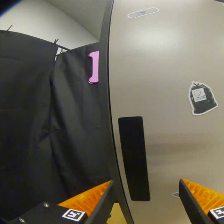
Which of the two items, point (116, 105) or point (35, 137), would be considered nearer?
point (116, 105)

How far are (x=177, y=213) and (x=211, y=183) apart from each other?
0.095m

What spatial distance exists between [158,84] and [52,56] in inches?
47.09

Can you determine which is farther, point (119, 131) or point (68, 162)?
point (68, 162)

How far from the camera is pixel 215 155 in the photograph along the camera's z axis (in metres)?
0.137

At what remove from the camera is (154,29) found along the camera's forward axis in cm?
16.4

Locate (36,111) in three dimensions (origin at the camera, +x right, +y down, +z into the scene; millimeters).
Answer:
(-574, -23, 899)

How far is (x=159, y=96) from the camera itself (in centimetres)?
16.2

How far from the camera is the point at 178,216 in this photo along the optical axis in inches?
5.89

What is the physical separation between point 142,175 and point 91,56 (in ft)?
3.542

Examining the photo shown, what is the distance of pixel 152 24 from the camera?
16.4 cm

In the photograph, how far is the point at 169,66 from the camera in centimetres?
15.8

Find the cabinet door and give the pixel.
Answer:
(198, 115)

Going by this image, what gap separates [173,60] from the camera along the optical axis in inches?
6.15

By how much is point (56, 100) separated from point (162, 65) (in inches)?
37.62

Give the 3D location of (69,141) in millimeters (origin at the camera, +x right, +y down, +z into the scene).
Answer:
(-318, 230, 921)

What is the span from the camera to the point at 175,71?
156mm
